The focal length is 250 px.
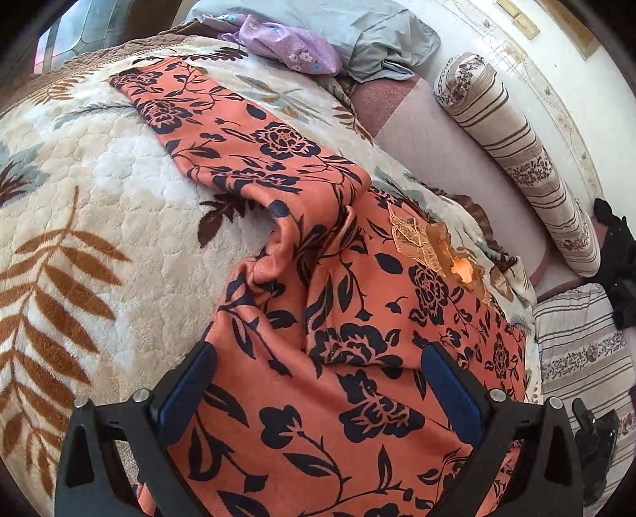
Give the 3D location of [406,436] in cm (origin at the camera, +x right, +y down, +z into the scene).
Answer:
(6.0, 10.9, 12.9)

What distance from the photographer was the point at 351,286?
7.27 inches

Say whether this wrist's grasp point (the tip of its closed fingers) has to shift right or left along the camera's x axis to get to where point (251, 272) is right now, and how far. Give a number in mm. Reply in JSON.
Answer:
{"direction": "left", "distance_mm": 35}

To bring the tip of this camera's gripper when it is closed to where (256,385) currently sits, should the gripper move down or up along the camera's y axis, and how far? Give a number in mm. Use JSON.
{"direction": "down", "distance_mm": 22}

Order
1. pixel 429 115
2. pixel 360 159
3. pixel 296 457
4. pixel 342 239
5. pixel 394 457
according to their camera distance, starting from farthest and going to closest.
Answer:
pixel 429 115, pixel 360 159, pixel 342 239, pixel 394 457, pixel 296 457

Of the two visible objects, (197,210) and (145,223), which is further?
(197,210)

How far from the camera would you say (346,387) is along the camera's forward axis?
12.1 cm

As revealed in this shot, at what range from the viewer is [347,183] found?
0.18 m

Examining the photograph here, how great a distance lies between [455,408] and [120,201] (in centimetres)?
21.0

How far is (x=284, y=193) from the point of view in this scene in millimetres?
117

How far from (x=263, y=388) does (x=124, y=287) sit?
0.299 ft

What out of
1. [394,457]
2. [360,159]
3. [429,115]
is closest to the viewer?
[394,457]

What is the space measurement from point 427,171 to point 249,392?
527 millimetres

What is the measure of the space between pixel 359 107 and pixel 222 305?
495mm

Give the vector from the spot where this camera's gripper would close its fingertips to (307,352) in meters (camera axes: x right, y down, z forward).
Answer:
(-0.005, 0.012, 0.008)

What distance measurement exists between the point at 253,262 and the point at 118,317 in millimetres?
82

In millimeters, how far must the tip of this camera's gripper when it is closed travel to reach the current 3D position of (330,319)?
29

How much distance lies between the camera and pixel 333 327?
0.512ft

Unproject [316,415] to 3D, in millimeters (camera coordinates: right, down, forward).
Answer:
(0, 77, 116)

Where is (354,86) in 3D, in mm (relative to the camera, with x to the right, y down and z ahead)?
(81, -409, 415)

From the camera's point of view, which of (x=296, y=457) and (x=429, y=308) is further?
(x=429, y=308)

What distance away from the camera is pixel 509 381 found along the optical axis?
25.5 cm

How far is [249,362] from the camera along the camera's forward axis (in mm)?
114

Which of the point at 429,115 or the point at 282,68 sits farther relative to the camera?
the point at 429,115

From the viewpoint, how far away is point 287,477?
0.295 feet

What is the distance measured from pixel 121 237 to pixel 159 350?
2.80 inches

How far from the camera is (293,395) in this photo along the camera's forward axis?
116 mm
